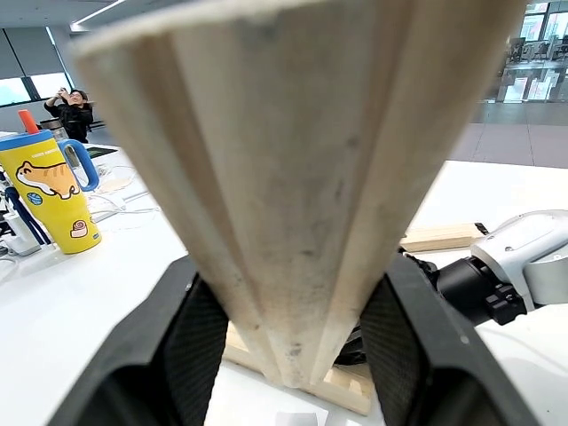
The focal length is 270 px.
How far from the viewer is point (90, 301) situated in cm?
37.8

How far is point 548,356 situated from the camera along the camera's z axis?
243 mm

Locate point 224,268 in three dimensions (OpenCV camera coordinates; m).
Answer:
(-0.015, 0.008, 0.062)

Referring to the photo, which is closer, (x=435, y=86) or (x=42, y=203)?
(x=435, y=86)

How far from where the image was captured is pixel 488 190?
52.7 centimetres

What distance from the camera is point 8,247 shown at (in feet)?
1.707

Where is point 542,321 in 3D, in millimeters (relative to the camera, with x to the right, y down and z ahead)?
(261, 93, 275)

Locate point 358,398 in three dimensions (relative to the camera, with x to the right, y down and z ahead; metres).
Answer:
(0.054, 0.131, 0.212)

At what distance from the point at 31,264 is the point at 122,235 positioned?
15.3cm

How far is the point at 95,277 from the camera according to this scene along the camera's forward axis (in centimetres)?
42.6

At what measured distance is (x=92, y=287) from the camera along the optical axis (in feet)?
1.332

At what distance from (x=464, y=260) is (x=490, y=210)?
1.096 feet

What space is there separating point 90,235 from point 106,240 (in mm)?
29

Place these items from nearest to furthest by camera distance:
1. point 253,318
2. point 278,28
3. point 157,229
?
point 278,28
point 253,318
point 157,229

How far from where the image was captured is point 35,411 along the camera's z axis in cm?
24.8

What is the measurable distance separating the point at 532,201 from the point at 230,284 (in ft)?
1.985

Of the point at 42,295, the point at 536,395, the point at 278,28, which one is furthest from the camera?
the point at 42,295

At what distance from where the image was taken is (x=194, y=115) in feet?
0.129

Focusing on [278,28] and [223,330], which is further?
[223,330]

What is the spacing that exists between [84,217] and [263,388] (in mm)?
469

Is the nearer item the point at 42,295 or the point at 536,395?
the point at 536,395

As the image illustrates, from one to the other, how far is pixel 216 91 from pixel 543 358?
1.133 ft

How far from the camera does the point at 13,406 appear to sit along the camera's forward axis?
0.832 ft
